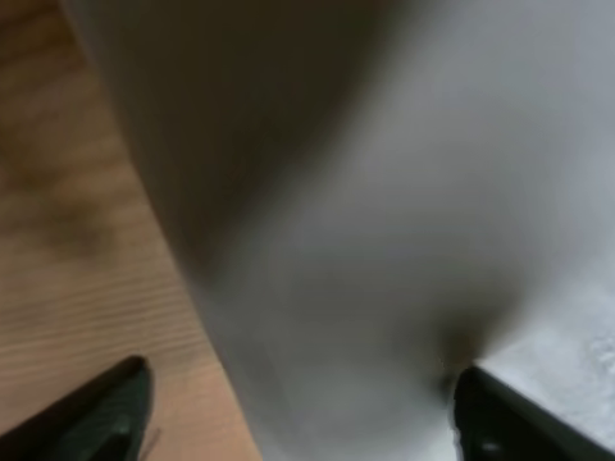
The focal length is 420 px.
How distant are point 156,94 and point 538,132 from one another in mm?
77

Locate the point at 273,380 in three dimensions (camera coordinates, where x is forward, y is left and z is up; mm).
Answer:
(118, 10, -43)

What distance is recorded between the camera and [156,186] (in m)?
0.09

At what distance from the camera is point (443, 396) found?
0.386 feet

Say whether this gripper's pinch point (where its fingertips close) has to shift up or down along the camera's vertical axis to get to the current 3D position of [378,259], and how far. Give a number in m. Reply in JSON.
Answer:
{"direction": "up", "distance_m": 0.027}

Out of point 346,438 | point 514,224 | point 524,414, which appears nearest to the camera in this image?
point 524,414

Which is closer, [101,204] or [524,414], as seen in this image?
[524,414]

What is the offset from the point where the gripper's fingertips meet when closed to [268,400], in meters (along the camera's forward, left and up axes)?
(0.027, 0.010, -0.016)

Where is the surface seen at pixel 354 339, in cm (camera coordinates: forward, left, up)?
(10.8, -1.2, -2.8)

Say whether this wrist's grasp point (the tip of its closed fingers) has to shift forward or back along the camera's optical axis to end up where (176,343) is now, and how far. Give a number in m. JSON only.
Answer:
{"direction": "forward", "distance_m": 0.038}

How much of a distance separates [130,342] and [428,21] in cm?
12.3

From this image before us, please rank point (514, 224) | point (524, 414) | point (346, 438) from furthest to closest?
point (346, 438), point (514, 224), point (524, 414)

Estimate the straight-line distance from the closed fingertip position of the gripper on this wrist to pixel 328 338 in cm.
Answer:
1.6

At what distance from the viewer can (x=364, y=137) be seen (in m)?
0.08

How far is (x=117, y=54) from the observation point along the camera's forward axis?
75 millimetres

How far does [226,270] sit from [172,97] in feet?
0.14

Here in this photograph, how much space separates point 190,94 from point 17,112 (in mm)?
37

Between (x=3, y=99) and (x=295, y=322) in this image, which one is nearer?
(x=3, y=99)

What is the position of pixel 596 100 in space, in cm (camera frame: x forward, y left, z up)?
(8.3, -5.8, 2.6)

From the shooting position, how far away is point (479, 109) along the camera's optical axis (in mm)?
83

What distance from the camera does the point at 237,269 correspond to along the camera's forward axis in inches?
3.99

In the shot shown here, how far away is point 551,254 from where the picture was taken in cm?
9.8

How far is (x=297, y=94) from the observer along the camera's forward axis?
80 millimetres

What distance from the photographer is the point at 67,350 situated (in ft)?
0.43

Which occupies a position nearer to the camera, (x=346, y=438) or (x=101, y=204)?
(x=101, y=204)

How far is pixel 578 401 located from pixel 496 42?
0.11 meters
